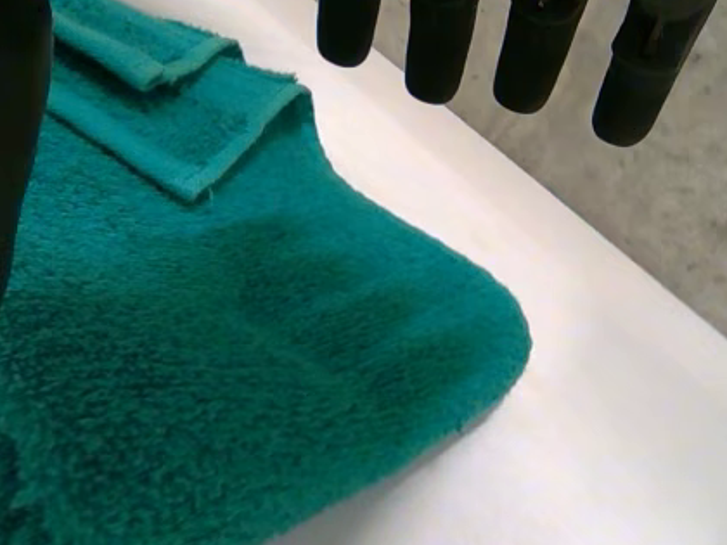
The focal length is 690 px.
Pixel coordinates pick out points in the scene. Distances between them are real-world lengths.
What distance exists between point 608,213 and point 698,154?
0.083m

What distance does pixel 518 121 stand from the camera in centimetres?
63.6

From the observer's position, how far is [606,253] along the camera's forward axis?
0.566 m

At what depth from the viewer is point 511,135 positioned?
0.643 metres

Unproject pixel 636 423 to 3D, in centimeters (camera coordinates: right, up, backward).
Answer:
(12.8, -7.1, -32.3)

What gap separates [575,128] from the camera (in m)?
0.610

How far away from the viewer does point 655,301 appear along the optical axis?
53.1 centimetres

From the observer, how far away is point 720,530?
0.936 feet

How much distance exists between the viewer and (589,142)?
0.605 meters

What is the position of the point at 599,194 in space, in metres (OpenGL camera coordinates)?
(0.204, 0.067, -0.608)

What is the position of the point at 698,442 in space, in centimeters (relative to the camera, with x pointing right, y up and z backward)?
(16.9, -8.6, -34.8)

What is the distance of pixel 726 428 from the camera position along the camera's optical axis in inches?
15.28

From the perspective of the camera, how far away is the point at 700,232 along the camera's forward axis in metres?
0.569
